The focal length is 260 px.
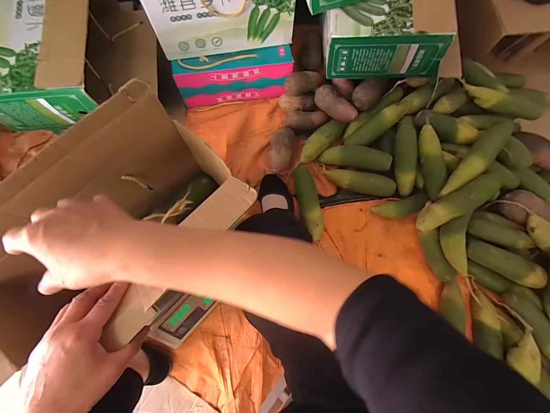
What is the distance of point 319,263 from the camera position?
22.9cm

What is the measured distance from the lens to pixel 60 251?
20.5cm

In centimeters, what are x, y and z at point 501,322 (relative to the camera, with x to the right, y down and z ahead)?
(56.1, 28.8, 65.4)

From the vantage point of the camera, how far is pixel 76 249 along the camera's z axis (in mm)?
206

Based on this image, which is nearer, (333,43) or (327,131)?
(333,43)

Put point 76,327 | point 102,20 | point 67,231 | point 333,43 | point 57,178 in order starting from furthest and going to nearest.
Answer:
point 102,20 > point 333,43 > point 57,178 > point 76,327 > point 67,231

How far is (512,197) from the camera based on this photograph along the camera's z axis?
26.98 inches

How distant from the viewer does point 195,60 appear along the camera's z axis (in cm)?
73.1

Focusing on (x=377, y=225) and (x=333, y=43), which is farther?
(x=377, y=225)

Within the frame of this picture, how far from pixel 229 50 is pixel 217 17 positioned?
0.093 m

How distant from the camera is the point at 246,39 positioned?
0.711 meters

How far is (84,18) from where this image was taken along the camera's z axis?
581 millimetres

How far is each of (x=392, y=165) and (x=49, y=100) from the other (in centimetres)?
85.3

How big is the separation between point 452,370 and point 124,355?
0.300 metres

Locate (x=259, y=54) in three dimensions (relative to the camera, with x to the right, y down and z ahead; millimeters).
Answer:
(-45, -430, 746)

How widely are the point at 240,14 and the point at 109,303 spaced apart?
26.89 inches

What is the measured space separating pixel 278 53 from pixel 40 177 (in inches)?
25.75

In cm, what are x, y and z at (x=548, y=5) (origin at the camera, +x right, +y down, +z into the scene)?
(79.0, -58.2, 76.2)

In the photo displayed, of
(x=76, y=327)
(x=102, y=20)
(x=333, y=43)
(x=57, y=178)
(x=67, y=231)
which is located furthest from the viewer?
(x=102, y=20)

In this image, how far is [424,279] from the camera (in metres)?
0.719

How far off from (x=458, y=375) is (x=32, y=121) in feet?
2.896

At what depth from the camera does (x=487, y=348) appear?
63.5 centimetres

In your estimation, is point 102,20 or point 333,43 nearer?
point 333,43
